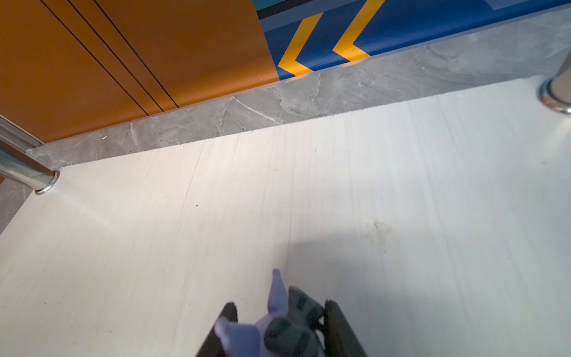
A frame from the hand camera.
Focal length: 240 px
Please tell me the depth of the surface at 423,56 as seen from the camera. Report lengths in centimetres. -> 28 centimetres.
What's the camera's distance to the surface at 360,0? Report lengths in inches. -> 12 inches.
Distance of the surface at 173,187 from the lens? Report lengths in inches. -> 8 inches.
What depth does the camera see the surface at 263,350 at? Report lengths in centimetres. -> 7 centimetres.
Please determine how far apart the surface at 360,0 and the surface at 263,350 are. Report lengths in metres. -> 0.35 metres.
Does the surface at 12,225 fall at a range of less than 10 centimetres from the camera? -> No.
